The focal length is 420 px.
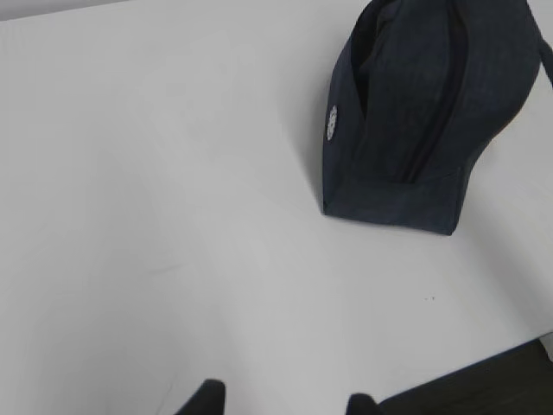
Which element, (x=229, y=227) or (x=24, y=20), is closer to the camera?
(x=229, y=227)

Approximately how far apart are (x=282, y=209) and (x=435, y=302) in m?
0.166

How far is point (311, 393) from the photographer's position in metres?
0.343

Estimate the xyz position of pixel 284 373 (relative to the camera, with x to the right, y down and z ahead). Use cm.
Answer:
(0.7, 14.8, 35.1)

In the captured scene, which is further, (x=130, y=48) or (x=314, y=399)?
(x=130, y=48)

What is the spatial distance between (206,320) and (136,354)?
62 mm

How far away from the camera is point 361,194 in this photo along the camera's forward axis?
38.6cm

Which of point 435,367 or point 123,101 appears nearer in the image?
point 435,367

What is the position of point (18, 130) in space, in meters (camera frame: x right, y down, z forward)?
(-0.293, -0.072, 0.487)

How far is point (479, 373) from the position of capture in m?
0.358

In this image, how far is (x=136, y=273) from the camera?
39.7 centimetres

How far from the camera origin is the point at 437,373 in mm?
351

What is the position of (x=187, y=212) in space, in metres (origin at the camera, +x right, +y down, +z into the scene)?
(-0.091, 0.019, 0.431)

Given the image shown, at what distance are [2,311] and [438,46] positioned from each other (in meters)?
0.414

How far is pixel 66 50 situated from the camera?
0.559m

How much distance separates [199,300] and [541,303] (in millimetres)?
304

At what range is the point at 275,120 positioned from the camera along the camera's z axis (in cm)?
49.3

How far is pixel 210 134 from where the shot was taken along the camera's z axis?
0.483m

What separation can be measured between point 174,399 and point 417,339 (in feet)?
0.679

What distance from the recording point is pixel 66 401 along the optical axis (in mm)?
341

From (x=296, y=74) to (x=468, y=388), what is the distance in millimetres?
380
